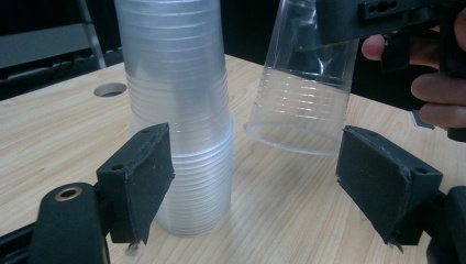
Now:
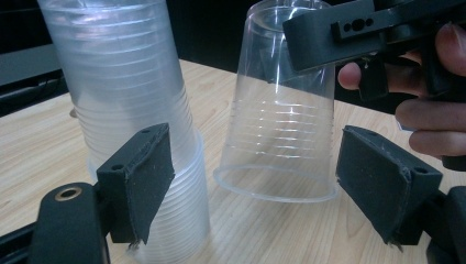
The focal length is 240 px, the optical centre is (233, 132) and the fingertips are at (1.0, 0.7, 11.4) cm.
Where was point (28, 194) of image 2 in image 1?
[60, 163]
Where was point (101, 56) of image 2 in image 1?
[158, 30]
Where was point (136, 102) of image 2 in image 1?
[183, 76]
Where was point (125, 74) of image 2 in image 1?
[176, 48]
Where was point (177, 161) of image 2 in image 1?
[211, 135]
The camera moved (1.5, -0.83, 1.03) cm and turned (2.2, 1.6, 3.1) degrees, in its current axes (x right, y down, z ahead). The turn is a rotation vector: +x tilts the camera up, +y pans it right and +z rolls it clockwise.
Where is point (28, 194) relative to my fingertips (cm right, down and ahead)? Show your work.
Same point in image 1: (60, 163)
Lens distortion: small
With the camera's turn undone = (60, 163) rotated by (-2.2, -1.6, -3.1) degrees = (51, 183)
Parallax in x = 51 - 28 = 23 px
Pixels from centre = 51 - 233 = -182 px
Depth = (focal length × move right - pixels from centre × move ahead) / parallax = (240 × 1.5 - (-182) × 1.03) / 23 = (360 - (-187.46)) / 23 = 547.46 / 23 = 23.8 cm
Right of the camera ≈ -20.6 cm
Down from the camera ≈ 6.2 cm
From the fingertips = (right, down, depth) - fingertips = (-20.6, 6.2, 23.8) - (1.0, 0.7, 11.4) = (-21.6, 5.5, 12.4) cm
Would closing now pinch that exact spot? no
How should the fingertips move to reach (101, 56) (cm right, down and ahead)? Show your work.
Same point in image 1: (158, 30)
Lens distortion: small
With the camera's turn undone = (158, 30) rotated by (-2.2, -1.6, -3.1) degrees = (147, 44)
Parallax in x = 147 - 101 = 46 px
Pixels from centre = 147 - 233 = -86 px
Depth = (focal length × move right - pixels from centre × move ahead) / parallax = (240 × 1.5 - (-86) × 1.03) / 46 = (360 - (-88.58)) / 46 = 448.58 / 46 = 9.8 cm
Right of the camera = (x - centre x) × depth / focal length = (101 - 233) × 9.8 / 240 = -5.4 cm
Down from the camera = (y - centre y) × depth / focal length = (56 - 132) × 9.8 / 240 = -3.1 cm
From the fingertips = (right, down, depth) - fingertips = (-5.4, -3.1, 9.8) - (1.0, 0.7, 11.4) = (-6.4, -3.8, -1.6) cm
Would closing now pinch that exact spot? no
